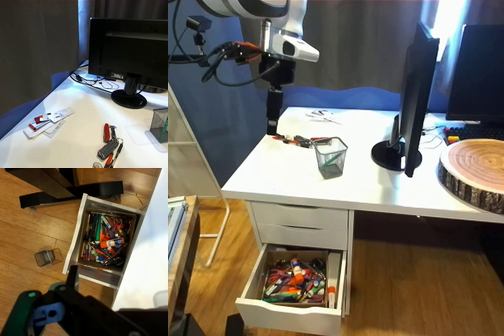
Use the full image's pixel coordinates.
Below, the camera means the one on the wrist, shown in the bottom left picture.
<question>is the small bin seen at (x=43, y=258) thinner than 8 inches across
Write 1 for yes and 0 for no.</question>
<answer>1</answer>
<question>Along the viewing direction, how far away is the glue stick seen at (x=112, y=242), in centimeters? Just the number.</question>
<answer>73.1</answer>
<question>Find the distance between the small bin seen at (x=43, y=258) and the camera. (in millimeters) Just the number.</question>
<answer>1160</answer>
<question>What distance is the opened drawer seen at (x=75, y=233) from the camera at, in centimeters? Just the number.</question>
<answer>69.4</answer>
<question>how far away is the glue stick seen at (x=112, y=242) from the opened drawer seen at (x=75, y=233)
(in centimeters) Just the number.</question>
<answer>16.3</answer>
